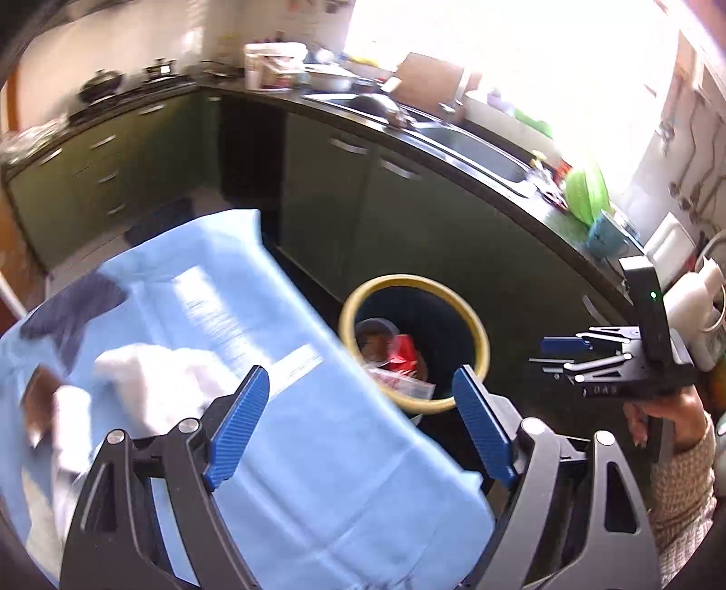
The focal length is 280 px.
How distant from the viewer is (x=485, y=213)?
22.06 inches

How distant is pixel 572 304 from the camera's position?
1.648 feet

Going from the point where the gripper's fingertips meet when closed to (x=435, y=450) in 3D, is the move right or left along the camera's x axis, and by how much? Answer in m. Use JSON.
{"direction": "right", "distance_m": 0.078}

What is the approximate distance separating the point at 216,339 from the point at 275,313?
0.247ft

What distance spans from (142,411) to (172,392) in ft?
0.122

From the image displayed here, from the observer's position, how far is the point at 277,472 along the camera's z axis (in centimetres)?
20.5

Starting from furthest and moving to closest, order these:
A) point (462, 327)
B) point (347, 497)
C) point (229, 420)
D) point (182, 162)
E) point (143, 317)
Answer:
point (182, 162) → point (462, 327) → point (143, 317) → point (347, 497) → point (229, 420)

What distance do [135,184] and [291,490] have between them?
5.763 ft

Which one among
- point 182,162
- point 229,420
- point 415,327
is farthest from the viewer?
point 182,162

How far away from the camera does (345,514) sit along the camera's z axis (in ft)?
0.627

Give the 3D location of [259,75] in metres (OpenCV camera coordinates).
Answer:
(-0.392, -0.870, 0.778)

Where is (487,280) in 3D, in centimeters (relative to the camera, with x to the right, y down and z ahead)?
(31.5, -4.3, 64.3)

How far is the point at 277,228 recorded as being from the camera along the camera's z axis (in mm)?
1194

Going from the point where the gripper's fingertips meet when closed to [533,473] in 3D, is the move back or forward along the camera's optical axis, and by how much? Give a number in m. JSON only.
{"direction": "back", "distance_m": 0.079}

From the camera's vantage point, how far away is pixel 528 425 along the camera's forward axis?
6.9 cm

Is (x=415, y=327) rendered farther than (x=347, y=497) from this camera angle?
Yes

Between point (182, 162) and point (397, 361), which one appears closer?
point (397, 361)

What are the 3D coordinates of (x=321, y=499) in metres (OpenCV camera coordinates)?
(-0.034, 0.177, 0.197)

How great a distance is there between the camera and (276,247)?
1.280 meters

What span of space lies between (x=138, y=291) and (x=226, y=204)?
1.423 metres

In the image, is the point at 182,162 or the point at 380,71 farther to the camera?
the point at 182,162

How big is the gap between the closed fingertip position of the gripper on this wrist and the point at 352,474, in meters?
0.153

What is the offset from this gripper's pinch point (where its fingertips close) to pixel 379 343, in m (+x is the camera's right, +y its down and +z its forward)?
(0.035, 0.049, 0.379)

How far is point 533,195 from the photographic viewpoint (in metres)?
0.580

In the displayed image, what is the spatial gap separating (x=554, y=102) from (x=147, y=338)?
4.213 feet

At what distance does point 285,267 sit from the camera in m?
1.206

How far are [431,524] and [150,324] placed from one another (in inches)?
14.57
